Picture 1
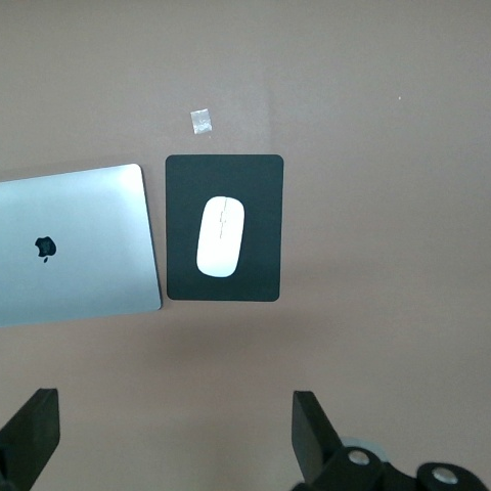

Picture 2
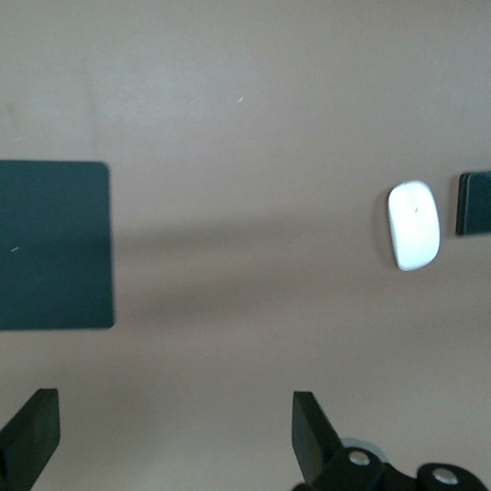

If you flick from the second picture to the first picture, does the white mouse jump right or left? left
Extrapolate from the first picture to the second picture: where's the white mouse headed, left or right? right
